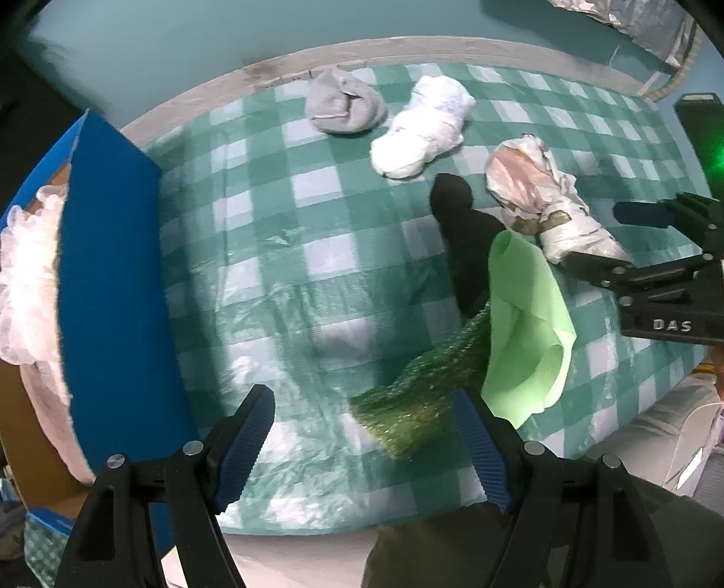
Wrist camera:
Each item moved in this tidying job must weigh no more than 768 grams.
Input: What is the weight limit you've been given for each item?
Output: 768 grams
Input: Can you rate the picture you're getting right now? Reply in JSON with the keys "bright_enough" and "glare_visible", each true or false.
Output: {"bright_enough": true, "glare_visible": true}
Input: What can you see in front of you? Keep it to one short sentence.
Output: I see a blue box with pale fabric in it, a grey bundle, two whitish bundles, a black item, a shiny green mesh piece and a light green cloth on a checked tablecloth.
Input: Is the blue box seen at (x=110, y=285) further away from the camera than pixel (x=282, y=443)? Return a boolean.
Output: false
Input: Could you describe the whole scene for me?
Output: I'm looking down at a table with a green and white checked cover, with several soft, bunched-up pieces of material scattered on it. An open blue box stands on the left, and another gripper reaches in from the right. A blue-grey surface is visible behind the table.
Input: How far is pixel (x=432, y=297) from me, looking through this camera?
Output: It's 19.2 cm away.
